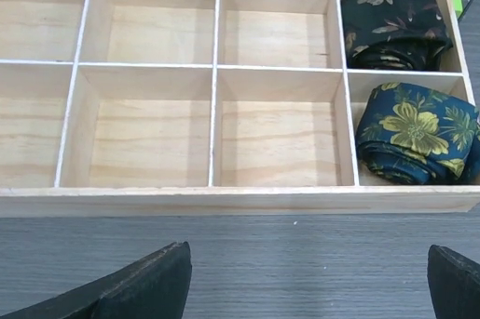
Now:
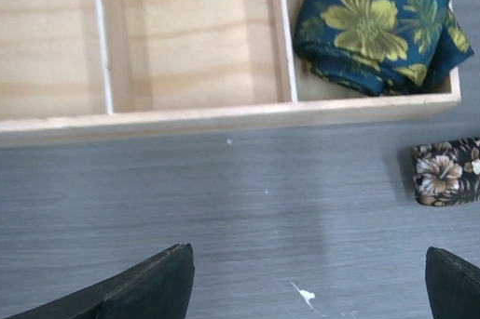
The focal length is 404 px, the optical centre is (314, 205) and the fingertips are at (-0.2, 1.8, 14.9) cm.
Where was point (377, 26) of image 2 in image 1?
[423, 130]
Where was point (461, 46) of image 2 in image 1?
out of view
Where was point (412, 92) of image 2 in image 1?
[452, 183]
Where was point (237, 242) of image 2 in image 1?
[296, 311]
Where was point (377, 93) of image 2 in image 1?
[423, 183]
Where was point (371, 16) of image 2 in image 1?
[418, 123]
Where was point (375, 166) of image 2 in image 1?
[420, 251]
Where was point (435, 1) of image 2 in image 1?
[467, 114]
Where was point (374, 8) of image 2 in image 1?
[420, 118]
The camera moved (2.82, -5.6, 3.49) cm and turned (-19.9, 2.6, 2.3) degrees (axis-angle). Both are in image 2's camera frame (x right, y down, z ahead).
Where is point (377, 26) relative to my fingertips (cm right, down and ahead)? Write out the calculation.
Match in image 1: (423, 130)
Lens distortion: small
Corrected for the turn = (423, 130) rotated by (19.9, -2.6, -2.3) degrees = (411, -35)
Shift in y = -35 − 26 = -61 px
Pixels from centre = -35 − 205 = -240 px
Depth = (focal length × move down − pixels from centre × move ahead) / shift = (404 × (-5.6) − (-240) × 3.49) / (-61) = (-2262.4 − (-837.6)) / (-61) = -1424.8 / (-61) = 23.4 cm
Right of the camera = (x − centre x) × depth / focal length = (377 − 314) × 23.4 / 404 = 3.6 cm
Down from the camera = (y − centre y) × depth / focal length = (26 − 205) × 23.4 / 404 = -10.4 cm
Offset = (right, down, depth) − fingertips = (3.6, -10.4, 23.4) − (-0.2, 1.8, 14.9) = (3.8, -12.2, 8.5) cm
Is that point where the fingertips would close? no
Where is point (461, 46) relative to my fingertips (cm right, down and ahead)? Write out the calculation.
Match in image 1: out of view, so can't triangulate
Depth by eye ≈ 25.6 cm
Right of the camera ≈ 9.4 cm
Down from the camera ≈ -10.2 cm
Offset = (right, down, depth) − fingertips = (9.4, -10.2, 25.6) − (-0.2, 1.8, 14.9) = (9.6, -12.0, 10.7) cm
Is that point where the fingertips would close? no
